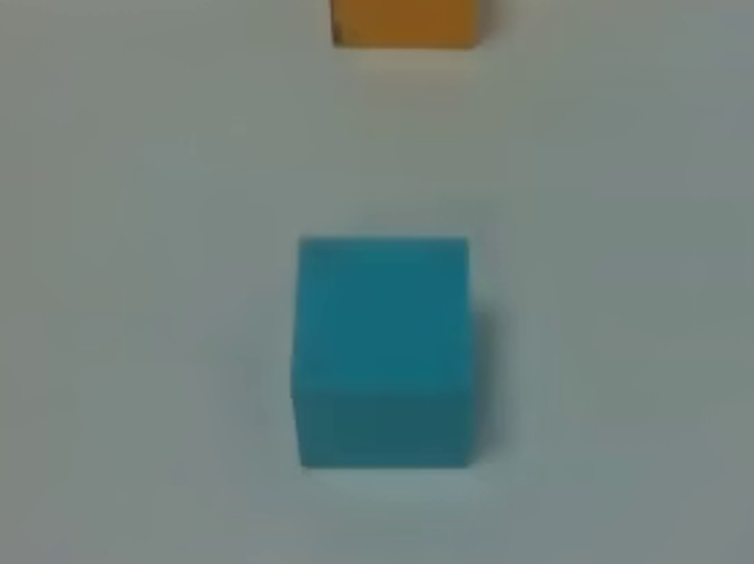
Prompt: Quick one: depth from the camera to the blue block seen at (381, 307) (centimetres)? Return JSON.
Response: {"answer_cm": 38.1}

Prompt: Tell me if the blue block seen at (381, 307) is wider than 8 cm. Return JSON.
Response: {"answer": false}

